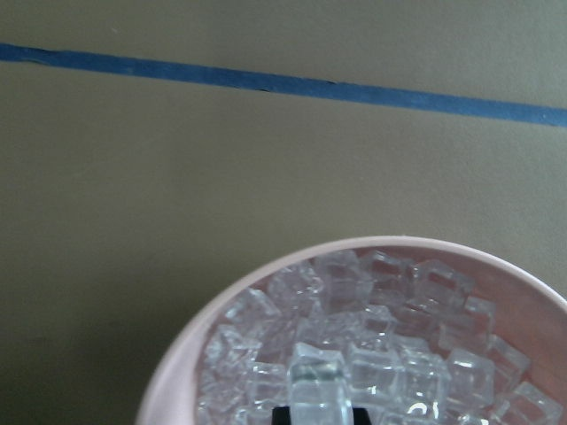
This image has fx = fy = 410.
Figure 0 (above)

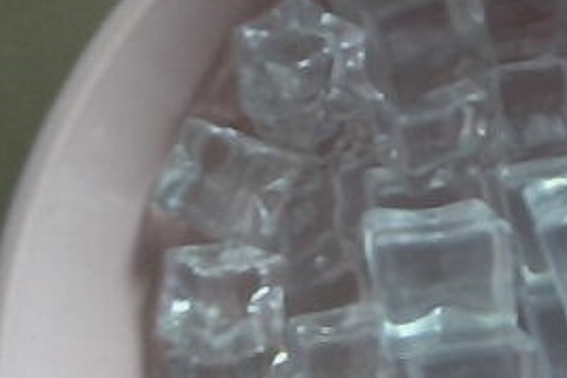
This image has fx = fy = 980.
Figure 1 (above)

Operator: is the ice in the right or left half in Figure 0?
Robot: right
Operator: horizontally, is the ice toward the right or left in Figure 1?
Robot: right
